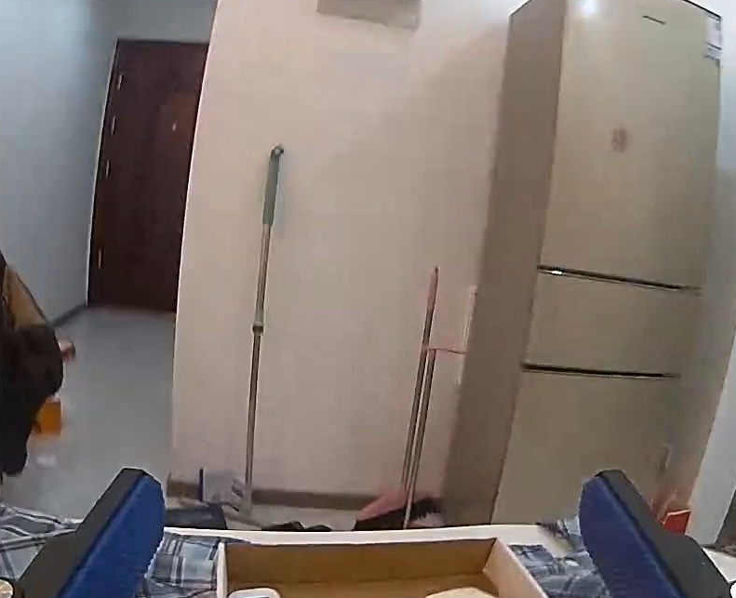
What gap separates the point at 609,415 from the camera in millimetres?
1437

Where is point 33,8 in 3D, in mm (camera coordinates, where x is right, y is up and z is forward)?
(-1829, 1607, 2453)

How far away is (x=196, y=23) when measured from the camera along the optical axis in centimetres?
390.9

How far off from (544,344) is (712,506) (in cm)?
101.1

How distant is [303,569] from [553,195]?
1129 mm

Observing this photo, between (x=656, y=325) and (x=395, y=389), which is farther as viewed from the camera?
(x=395, y=389)

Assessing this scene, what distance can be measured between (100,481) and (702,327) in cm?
215.3

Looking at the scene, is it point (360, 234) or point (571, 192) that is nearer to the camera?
point (571, 192)

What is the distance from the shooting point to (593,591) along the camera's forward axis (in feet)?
1.349

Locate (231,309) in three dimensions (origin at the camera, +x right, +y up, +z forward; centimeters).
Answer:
(-42.4, -3.1, 174.2)

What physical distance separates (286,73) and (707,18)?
1.274 m

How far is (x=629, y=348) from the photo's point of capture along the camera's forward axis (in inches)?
55.50

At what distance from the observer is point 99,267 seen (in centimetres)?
413.6

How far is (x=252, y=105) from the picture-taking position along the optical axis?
5.446 ft

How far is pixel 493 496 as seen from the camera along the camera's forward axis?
1.467 m

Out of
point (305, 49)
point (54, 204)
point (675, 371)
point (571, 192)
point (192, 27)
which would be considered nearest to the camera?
point (571, 192)

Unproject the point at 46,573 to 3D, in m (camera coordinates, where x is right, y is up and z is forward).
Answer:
(-0.050, -0.042, 0.071)

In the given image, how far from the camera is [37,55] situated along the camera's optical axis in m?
2.658

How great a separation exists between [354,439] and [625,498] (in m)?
1.820

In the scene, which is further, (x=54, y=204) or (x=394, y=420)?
(x=54, y=204)

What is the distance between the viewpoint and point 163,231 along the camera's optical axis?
4.145 metres

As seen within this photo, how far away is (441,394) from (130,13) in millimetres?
3858

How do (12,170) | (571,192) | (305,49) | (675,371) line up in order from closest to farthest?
(571,192), (675,371), (305,49), (12,170)
